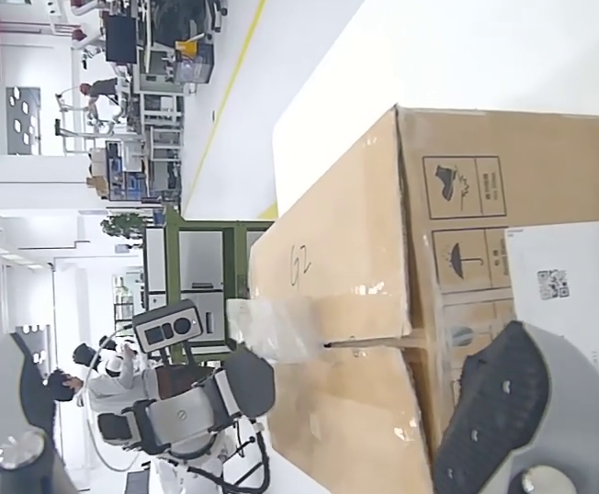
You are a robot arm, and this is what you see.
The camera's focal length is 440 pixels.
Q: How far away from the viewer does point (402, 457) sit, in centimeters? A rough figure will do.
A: About 24 centimeters
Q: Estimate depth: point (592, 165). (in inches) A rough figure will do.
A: About 11 inches
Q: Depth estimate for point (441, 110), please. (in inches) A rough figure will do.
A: About 10 inches
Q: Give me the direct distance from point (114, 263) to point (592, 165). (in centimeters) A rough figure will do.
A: About 666 centimeters
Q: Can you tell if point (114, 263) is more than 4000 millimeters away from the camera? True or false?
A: True
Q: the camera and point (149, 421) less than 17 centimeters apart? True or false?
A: False
